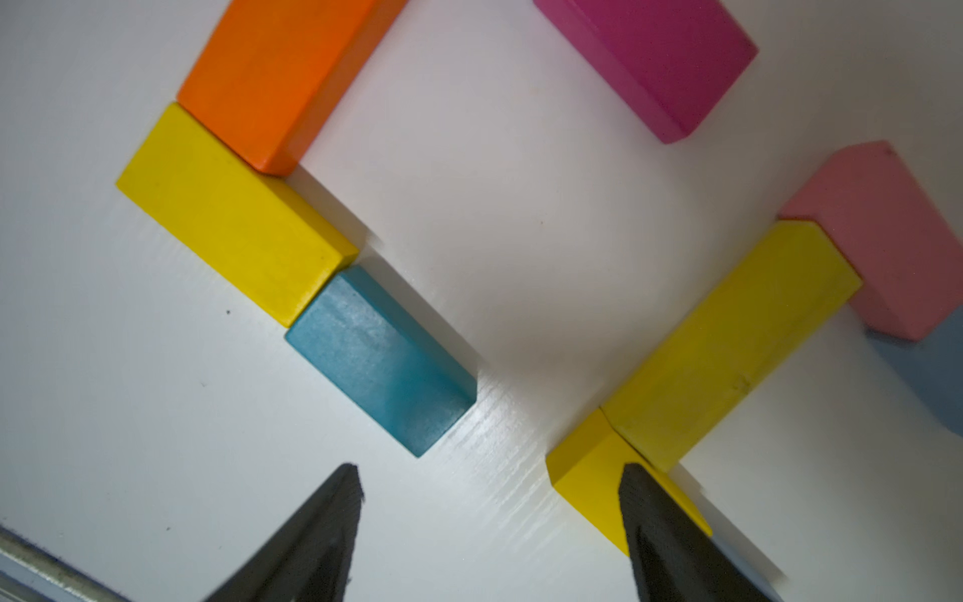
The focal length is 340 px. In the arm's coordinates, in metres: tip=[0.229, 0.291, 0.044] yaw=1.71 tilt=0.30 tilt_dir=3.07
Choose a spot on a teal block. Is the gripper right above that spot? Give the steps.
Teal block: pixel (380, 365)
Where the gripper would land: (478, 422)
Offset right in the image ≈ -0.032 m
Offset up in the image ≈ 0.028 m
Image right, in the arm's axes = (cos(yaw), sin(yaw)) = (cos(1.71), sin(1.71)) = (-0.139, 0.990)
Image up, in the arm's axes = (-sin(yaw), cos(yaw)) = (-0.990, -0.139)
Move = offset right × image right + offset up × image up = -0.032 × (-0.139, 0.990) + 0.028 × (-0.990, -0.139) = (-0.023, -0.036) m
Goal = tip + move = (0.229, 0.291) + (-0.023, -0.036) = (0.206, 0.255) m
Length of the move = √((-0.023)² + (-0.036)²) = 0.043 m
Lined up (within 0.02 m)? 0.043 ≥ 0.02, so no
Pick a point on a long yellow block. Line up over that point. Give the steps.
Long yellow block: pixel (730, 344)
Where the gripper would land: (478, 422)
Offset right in the image ≈ 0.082 m
Offset up in the image ≈ 0.034 m
Image right, in the arm's axes = (cos(yaw), sin(yaw)) = (cos(1.71), sin(1.71)) = (-0.139, 0.990)
Image up, in the arm's axes = (-sin(yaw), cos(yaw)) = (-0.990, -0.139)
Move = offset right × image right + offset up × image up = 0.082 × (-0.139, 0.990) + 0.034 × (-0.990, -0.139) = (-0.045, 0.076) m
Goal = tip + move = (0.229, 0.291) + (-0.045, 0.076) = (0.184, 0.367) m
Length of the move = √((-0.045)² + 0.076²) = 0.088 m
Lined up already (within 0.02 m)? 0.088 ≥ 0.02, so no
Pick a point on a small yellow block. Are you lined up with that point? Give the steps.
Small yellow block: pixel (588, 479)
Where the gripper would land: (478, 422)
Offset right in the image ≈ 0.039 m
Offset up in the image ≈ -0.013 m
Image right, in the arm's axes = (cos(yaw), sin(yaw)) = (cos(1.71), sin(1.71)) = (-0.139, 0.990)
Image up, in the arm's axes = (-sin(yaw), cos(yaw)) = (-0.990, -0.139)
Move = offset right × image right + offset up × image up = 0.039 × (-0.139, 0.990) + (-0.013) × (-0.990, -0.139) = (0.007, 0.040) m
Goal = tip + move = (0.229, 0.291) + (0.007, 0.040) = (0.236, 0.331) m
Length of the move = √(0.007² + 0.040²) = 0.041 m
Lined up (within 0.02 m)? 0.041 ≥ 0.02, so no
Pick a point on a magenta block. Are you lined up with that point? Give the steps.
Magenta block: pixel (651, 56)
Where the gripper would land: (478, 422)
Offset right in the image ≈ 0.047 m
Offset up in the image ≈ 0.113 m
Image right, in the arm's axes = (cos(yaw), sin(yaw)) = (cos(1.71), sin(1.71)) = (-0.139, 0.990)
Image up, in the arm's axes = (-sin(yaw), cos(yaw)) = (-0.990, -0.139)
Move = offset right × image right + offset up × image up = 0.047 × (-0.139, 0.990) + 0.113 × (-0.990, -0.139) = (-0.118, 0.031) m
Goal = tip + move = (0.229, 0.291) + (-0.118, 0.031) = (0.111, 0.322) m
Length of the move = √((-0.118)² + 0.031²) = 0.122 m
Lined up (within 0.02 m)? 0.122 ≥ 0.02, so no
